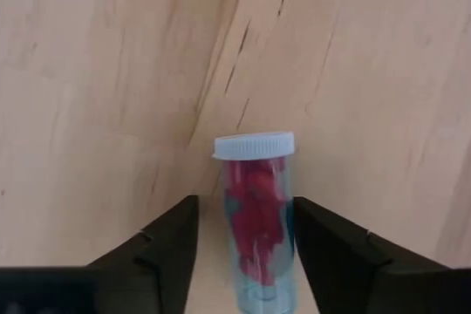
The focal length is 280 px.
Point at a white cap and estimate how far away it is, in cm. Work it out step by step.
Position in the image: (254, 146)
Edges: (216, 149), (294, 143)
Apparent span = √((294 − 216)² + (149 − 143)²) = 78 px
True span ≈ 2.4 cm
Distance = focal length × true span ÷ apparent span = 280 × 2.4 ÷ 78 = 8.6 cm
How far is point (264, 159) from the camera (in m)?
0.083
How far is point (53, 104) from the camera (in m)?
0.098
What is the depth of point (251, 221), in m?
0.085
